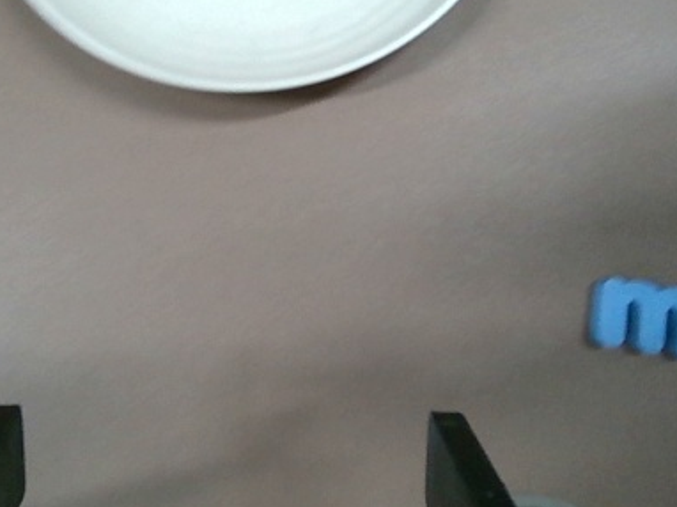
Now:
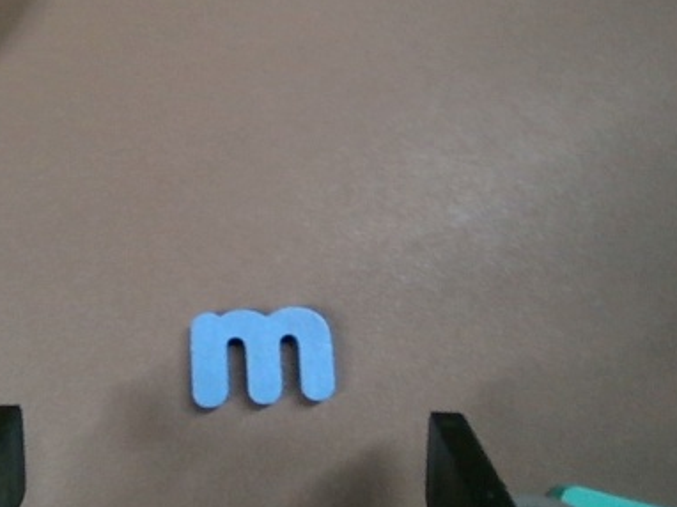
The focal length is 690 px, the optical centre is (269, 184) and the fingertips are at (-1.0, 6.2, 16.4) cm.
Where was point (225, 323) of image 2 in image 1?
[629, 288]
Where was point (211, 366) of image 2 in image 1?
[617, 317]
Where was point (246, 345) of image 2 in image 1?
[642, 308]
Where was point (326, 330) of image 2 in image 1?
out of view
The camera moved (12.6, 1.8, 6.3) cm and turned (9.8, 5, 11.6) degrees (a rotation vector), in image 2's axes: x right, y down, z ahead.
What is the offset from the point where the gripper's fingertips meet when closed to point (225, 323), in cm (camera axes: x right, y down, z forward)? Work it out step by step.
In image 1: (629, 288)
Lens distortion: small
With the camera's turn undone = (629, 288) rotated by (-9.8, -5, -11.6) degrees = (591, 336)
Disparity in x = 591 - 225 = 366 px
Pixels from centre = 591 - 269 = 322 px
Depth = (focal length × move right - pixels from centre × move ahead) / disparity = (690 × 12.6 - 322 × 6.3) / 366 = (8694 - 2028.6) / 366 = 6665.4 / 366 = 18.2 cm
Right of the camera = (x - centre x) × depth / focal length = (225 - 269) × 18.2 / 690 = -1.2 cm
Down from the camera = (y - centre y) × depth / focal length = (323 - 184) × 18.2 / 690 = 3.7 cm
Offset = (right, down, depth) - fingertips = (-1.2, 3.7, 18.2) - (-1.0, 6.2, 16.4) = (-0.2, -2.5, 1.8) cm
Between the fingers? no
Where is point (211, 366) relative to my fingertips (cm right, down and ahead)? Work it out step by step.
In image 1: (617, 317)
Lens distortion: small
With the camera's turn undone = (617, 317) rotated by (-9.8, -5, -11.6) degrees = (588, 367)
Disparity in x = 588 - 211 = 377 px
Pixels from centre = 588 - 269 = 319 px
Depth = (focal length × move right - pixels from centre × move ahead) / disparity = (690 × 12.6 - 319 × 6.3) / 377 = (8694 - 2009.7) / 377 = 6684.3 / 377 = 17.7 cm
Right of the camera = (x - centre x) × depth / focal length = (211 - 269) × 17.7 / 690 = -1.5 cm
Down from the camera = (y - centre y) × depth / focal length = (366 - 184) × 17.7 / 690 = 4.7 cm
Offset = (right, down, depth) - fingertips = (-1.5, 4.7, 17.7) - (-1.0, 6.2, 16.4) = (-0.5, -1.5, 1.3) cm
Between the fingers? maybe
